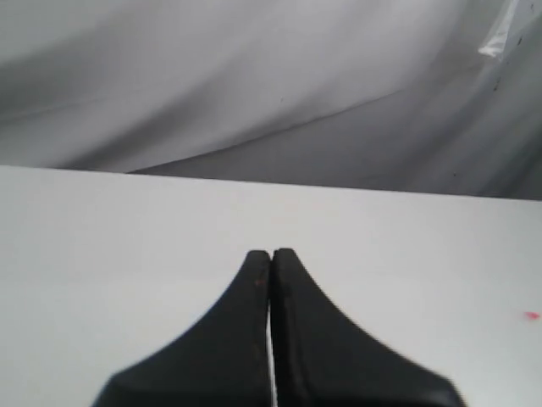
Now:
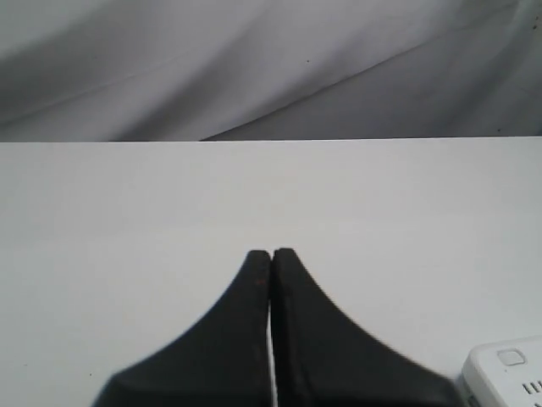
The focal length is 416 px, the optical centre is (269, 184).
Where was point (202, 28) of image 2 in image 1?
[183, 59]
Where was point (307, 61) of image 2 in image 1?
[283, 99]
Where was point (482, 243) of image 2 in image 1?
[420, 317]
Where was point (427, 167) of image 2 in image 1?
[382, 226]
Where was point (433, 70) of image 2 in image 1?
[399, 119]
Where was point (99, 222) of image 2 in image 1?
[62, 268]
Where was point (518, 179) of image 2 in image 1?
[461, 247]
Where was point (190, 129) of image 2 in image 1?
[162, 151]
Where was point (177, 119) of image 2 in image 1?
[149, 140]
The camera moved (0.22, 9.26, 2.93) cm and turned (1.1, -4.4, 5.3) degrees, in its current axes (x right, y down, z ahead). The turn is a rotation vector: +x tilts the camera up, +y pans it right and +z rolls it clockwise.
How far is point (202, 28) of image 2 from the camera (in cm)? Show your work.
In image 1: (183, 59)
Lens distortion: small
Corrected for the turn = (183, 59) rotated by (-1.1, 4.4, -5.3) degrees = (206, 76)
Parallax in y = 76 - 28 = 48 px
Pixels from centre = 76 - 184 = -108 px
Depth = (focal length × move down - pixels from centre × move ahead) / parallax = (416 × 9.26 - (-108) × 2.93) / 48 = (3852.16 - (-316.44)) / 48 = 4168.6 / 48 = 86.8 cm
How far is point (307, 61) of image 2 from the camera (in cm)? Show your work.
In image 1: (283, 99)
Lens distortion: small
Corrected for the turn = (283, 99) rotated by (-1.1, 4.4, -5.3) degrees = (307, 104)
Parallax in y = 104 - 61 = 43 px
Pixels from centre = 104 - 184 = -80 px
Depth = (focal length × move down - pixels from centre × move ahead) / parallax = (416 × 9.26 - (-80) × 2.93) / 43 = (3852.16 - (-234.4)) / 43 = 4086.56 / 43 = 95.0 cm
